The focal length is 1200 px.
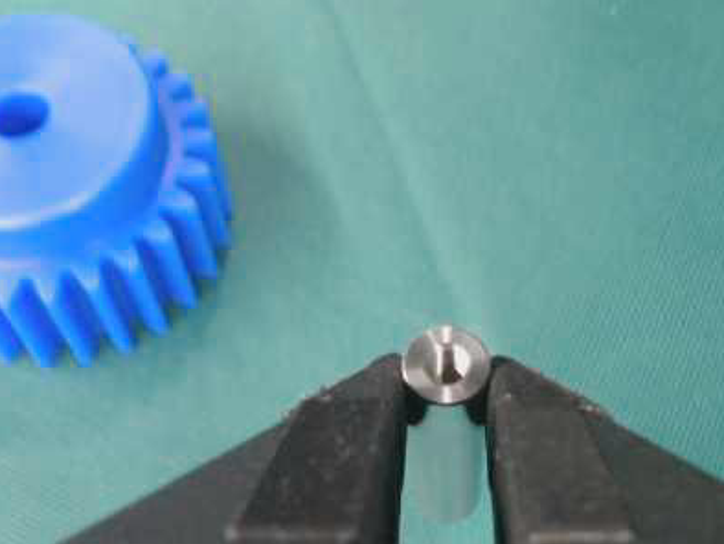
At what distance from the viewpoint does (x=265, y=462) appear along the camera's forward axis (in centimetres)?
11.3

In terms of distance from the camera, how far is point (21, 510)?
267 millimetres

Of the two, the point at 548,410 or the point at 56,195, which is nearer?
the point at 548,410

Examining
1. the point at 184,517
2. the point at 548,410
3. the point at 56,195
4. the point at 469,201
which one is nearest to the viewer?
the point at 184,517

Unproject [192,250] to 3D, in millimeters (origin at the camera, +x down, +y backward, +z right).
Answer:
(-5, -282, -39)

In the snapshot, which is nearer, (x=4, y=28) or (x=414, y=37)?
(x=4, y=28)

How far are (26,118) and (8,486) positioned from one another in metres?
0.083

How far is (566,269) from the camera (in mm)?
292

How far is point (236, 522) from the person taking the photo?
0.099 meters

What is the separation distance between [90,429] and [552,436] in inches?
7.05

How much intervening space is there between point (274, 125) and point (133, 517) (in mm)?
230

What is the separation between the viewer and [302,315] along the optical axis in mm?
290

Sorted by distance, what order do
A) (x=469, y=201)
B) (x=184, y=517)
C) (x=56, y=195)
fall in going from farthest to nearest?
(x=469, y=201), (x=56, y=195), (x=184, y=517)

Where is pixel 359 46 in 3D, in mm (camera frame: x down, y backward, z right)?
(-62, -336, -1)

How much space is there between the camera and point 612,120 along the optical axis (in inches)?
12.43

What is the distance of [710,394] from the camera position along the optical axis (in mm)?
270

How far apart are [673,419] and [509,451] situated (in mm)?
158

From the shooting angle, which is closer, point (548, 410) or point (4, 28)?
point (548, 410)

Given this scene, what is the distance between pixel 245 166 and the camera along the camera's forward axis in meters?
0.315

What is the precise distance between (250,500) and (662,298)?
0.200 m

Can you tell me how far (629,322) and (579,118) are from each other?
0.063 meters

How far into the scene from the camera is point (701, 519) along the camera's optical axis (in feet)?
0.321

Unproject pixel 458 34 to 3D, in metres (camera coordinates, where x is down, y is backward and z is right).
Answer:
(-0.066, -0.336, 0.027)
